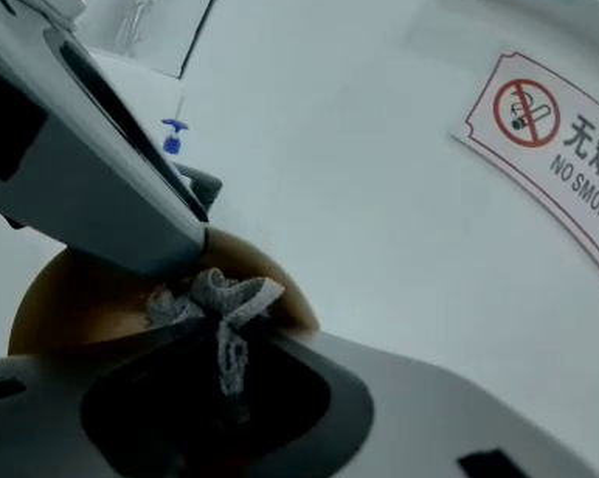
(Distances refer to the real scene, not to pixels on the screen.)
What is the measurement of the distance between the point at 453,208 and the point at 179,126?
0.406 meters

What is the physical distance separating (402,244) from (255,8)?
1.714ft

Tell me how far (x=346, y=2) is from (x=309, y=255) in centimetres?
37.0

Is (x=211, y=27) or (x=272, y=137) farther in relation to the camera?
(x=211, y=27)

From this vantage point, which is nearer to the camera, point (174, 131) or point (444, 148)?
point (444, 148)

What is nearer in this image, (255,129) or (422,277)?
(422,277)

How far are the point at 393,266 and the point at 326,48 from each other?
301mm

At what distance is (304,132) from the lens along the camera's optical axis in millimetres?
308

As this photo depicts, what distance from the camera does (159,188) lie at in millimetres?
52

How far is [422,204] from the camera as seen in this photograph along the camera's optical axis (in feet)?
0.767

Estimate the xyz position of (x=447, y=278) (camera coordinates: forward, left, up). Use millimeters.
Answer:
(223, -144, -41)

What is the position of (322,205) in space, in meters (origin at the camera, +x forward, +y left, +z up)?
(0.301, -0.029, 0.042)

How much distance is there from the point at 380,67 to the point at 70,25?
30.4 centimetres

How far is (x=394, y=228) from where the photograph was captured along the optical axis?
0.251m

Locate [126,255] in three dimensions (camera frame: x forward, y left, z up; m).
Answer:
(0.053, 0.046, -0.006)

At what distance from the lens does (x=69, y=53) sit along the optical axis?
3.8 cm

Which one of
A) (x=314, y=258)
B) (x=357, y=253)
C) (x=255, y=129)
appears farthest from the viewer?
(x=255, y=129)

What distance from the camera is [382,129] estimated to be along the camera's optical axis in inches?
9.84

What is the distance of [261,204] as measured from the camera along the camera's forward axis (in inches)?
14.18

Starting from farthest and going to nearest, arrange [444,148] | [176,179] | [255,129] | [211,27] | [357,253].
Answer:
1. [211,27]
2. [255,129]
3. [357,253]
4. [444,148]
5. [176,179]

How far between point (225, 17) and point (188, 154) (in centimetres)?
36.8

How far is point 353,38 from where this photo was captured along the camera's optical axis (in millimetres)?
250

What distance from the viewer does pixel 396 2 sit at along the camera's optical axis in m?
0.208
